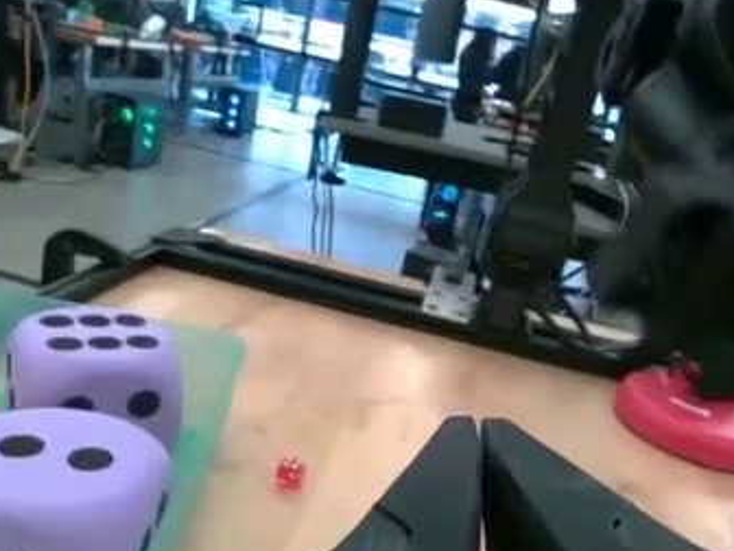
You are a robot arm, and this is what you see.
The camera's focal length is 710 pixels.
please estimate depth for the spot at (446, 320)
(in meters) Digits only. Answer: 0.723
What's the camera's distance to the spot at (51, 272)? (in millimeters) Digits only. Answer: 671
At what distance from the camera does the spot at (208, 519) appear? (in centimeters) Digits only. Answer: 38.1
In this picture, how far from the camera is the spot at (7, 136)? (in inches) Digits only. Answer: 165.0
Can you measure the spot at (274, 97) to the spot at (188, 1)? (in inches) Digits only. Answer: 34.4
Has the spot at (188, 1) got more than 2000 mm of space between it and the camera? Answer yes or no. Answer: yes
